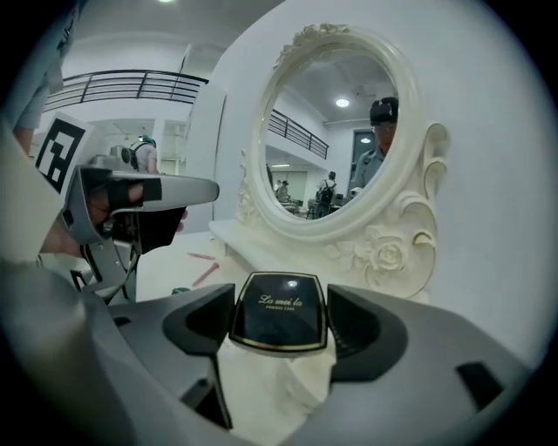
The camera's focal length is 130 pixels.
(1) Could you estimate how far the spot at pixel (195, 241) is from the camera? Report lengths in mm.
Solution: approx. 527mm
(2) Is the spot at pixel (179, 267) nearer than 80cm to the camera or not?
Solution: yes
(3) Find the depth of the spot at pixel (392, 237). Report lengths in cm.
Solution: approx. 17.0cm
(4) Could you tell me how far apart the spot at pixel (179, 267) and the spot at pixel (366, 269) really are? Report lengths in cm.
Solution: approx. 49.6cm
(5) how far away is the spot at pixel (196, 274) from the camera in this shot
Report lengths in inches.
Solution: approx. 13.0in
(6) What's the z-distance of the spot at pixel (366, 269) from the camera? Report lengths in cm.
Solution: approx. 20.7cm
